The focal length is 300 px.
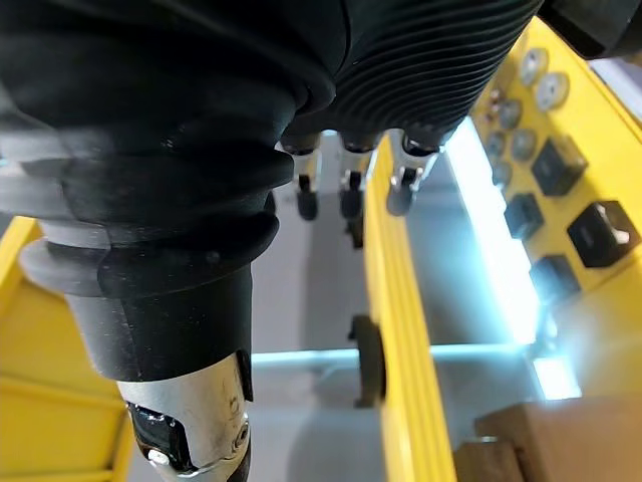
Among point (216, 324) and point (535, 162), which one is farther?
point (535, 162)

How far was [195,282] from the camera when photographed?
0.068m

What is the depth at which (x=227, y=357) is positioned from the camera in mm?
92

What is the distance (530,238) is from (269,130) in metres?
0.924

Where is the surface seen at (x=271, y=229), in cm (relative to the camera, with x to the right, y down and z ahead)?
(-1.1, -0.6, 7.7)

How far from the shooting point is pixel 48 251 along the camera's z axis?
6.1cm

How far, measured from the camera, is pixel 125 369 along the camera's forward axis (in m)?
0.081

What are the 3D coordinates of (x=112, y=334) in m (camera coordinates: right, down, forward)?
(-0.050, 0.020, 0.076)

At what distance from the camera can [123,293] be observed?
2.53 inches

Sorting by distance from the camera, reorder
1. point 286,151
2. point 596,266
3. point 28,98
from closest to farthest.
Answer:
point 28,98, point 286,151, point 596,266

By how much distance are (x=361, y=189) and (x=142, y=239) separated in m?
0.127

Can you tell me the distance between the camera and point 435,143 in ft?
0.405

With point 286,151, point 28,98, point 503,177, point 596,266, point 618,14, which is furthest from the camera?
point 503,177

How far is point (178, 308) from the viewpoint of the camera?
7.7cm

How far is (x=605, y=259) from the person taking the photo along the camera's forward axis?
0.577m

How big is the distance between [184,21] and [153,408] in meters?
0.095

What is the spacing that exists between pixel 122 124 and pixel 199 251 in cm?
2.7

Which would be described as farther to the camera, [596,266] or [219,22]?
[596,266]

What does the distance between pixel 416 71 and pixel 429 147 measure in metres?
0.049

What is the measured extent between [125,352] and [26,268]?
0.030 m

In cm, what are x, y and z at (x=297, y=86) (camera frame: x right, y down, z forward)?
(-0.3, -3.5, 6.4)

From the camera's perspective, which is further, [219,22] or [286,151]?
[286,151]

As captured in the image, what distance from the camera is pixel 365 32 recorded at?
0.066 metres
